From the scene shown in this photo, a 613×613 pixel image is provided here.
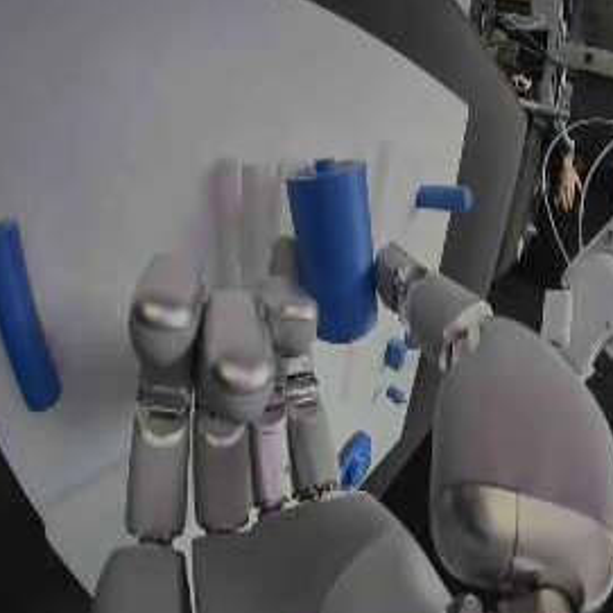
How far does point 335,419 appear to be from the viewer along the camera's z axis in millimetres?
265

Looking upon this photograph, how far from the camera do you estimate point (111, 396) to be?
0.12 meters

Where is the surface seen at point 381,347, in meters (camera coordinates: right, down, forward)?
(0.070, 0.031, 0.280)

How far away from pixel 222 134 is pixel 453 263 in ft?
1.13

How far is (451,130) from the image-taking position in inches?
10.09

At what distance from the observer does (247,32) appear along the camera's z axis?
109 millimetres

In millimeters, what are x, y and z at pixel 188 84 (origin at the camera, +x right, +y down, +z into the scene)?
(-46, -67, 102)

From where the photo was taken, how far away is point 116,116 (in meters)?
0.09

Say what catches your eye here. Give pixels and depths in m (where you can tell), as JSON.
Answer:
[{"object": "blue rod", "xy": [16, 315]}, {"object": "upright blue cylinder", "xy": [335, 243], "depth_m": 0.118}]

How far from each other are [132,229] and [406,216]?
7.91 inches

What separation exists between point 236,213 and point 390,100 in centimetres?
12.4

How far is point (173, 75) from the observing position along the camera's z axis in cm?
9.7

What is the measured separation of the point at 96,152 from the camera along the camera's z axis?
88mm

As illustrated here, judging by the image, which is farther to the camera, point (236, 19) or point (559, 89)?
point (559, 89)

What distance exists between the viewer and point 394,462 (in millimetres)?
495

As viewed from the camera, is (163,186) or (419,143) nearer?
(163,186)

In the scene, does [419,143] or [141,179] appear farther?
[419,143]

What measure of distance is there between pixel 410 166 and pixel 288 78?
13.0 centimetres
